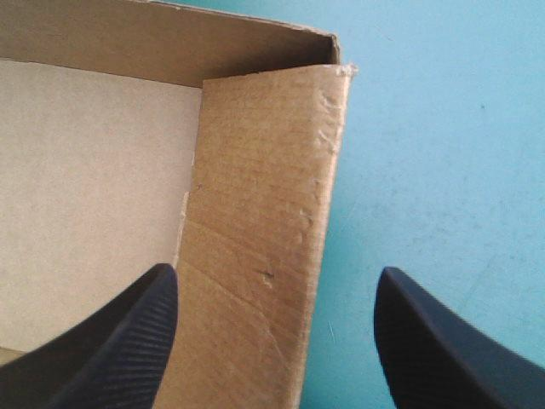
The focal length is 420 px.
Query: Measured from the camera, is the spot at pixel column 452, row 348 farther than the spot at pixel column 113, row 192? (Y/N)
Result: N.
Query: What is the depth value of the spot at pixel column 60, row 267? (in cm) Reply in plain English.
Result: The spot at pixel column 60, row 267 lies at roughly 25.8cm from the camera.
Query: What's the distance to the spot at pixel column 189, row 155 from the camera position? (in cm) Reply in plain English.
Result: The picture puts the spot at pixel column 189, row 155 at a depth of 25.4cm.
